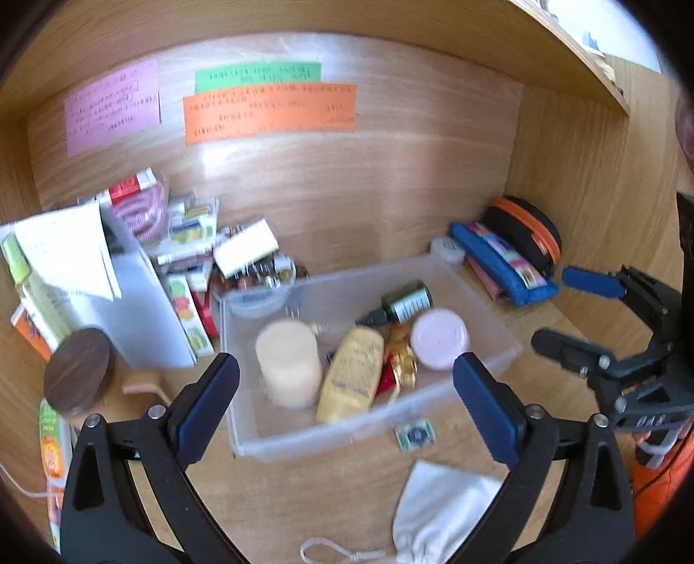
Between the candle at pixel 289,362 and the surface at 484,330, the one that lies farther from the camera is the surface at 484,330.
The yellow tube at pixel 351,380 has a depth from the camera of 230 millimeters.
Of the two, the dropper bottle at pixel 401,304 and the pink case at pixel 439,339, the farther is the dropper bottle.
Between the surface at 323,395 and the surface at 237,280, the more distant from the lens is the surface at 237,280.
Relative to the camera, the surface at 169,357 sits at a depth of 249 millimeters.
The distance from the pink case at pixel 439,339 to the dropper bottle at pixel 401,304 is 63 millimeters.
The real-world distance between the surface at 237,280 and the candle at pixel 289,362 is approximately 134 millimeters.
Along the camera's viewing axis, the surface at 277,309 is 290 millimeters out.
